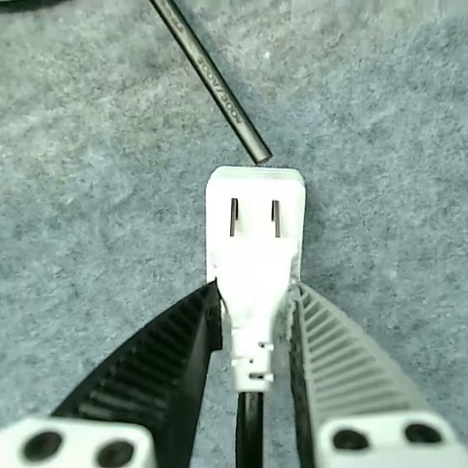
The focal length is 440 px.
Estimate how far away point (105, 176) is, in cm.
14.8
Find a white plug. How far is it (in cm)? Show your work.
Location: (255, 235)
Endpoints: (255, 168), (255, 392)
Size in the image = 392 - 168 = 224 px
True size ≈ 6.4 cm
Distance from the camera = focal length * true size / size in the image = 440 * 6.4 / 224 = 12.6 cm
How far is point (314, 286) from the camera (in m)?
0.163
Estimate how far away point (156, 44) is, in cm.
13.3
